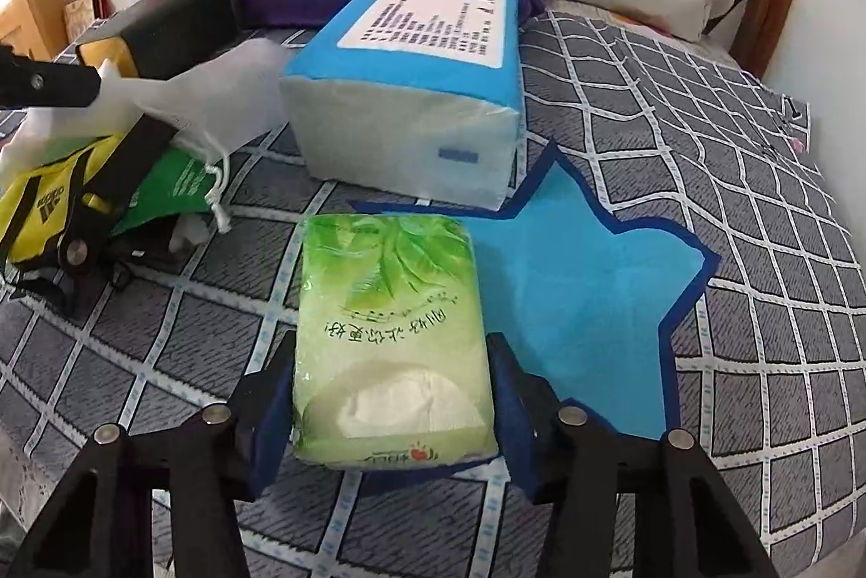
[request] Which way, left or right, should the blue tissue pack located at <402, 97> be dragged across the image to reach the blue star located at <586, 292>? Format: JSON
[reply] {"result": "right"}
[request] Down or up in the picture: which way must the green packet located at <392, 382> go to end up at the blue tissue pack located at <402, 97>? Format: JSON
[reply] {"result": "up"}
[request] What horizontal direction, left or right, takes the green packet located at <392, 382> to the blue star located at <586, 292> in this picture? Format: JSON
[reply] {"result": "right"}
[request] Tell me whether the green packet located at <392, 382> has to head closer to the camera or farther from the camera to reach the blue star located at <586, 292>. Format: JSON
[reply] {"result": "farther"}
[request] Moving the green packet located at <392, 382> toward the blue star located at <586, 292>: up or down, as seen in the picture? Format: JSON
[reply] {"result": "up"}
